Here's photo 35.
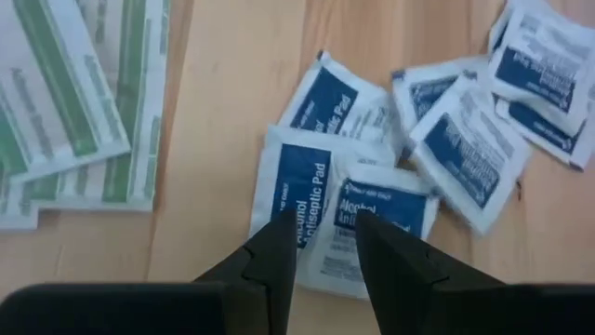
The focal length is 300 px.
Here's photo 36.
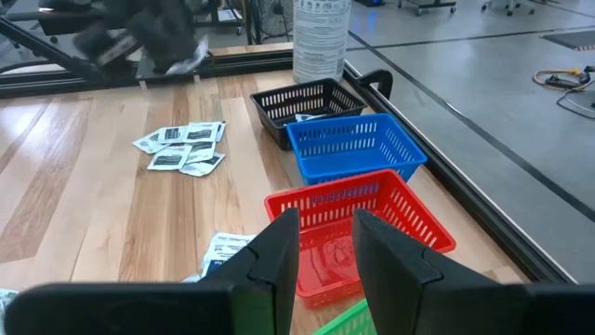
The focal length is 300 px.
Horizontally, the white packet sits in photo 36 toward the left.
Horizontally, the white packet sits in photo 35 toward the right.
